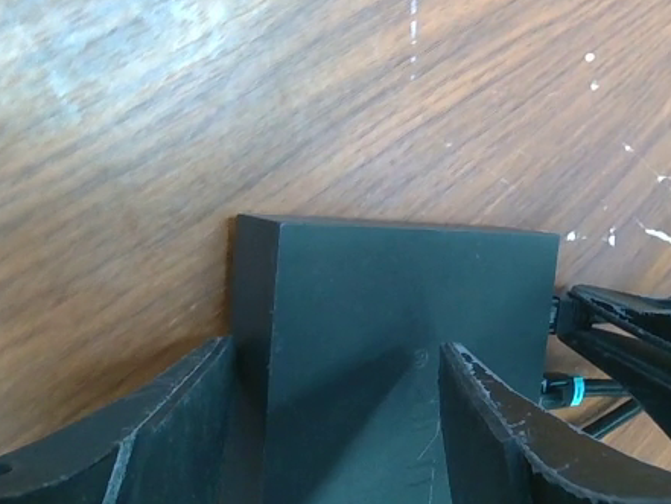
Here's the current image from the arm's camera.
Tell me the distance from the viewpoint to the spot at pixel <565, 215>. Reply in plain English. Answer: In this image, the depth of the spot at pixel <565, 215> is roughly 22.2 cm.
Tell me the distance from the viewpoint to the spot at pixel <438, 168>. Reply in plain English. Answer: In this image, the depth of the spot at pixel <438, 168> is roughly 19.0 cm.
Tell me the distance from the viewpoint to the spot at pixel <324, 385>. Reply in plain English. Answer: In this image, the depth of the spot at pixel <324, 385> is roughly 14.3 cm.
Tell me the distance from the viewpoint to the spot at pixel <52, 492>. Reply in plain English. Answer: In this image, the depth of the spot at pixel <52, 492> is roughly 6.3 cm.
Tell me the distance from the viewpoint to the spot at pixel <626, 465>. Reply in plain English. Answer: In this image, the depth of the spot at pixel <626, 465> is roughly 7.3 cm.
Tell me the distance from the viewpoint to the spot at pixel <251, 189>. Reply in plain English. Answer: In this image, the depth of the spot at pixel <251, 189> is roughly 16.0 cm.
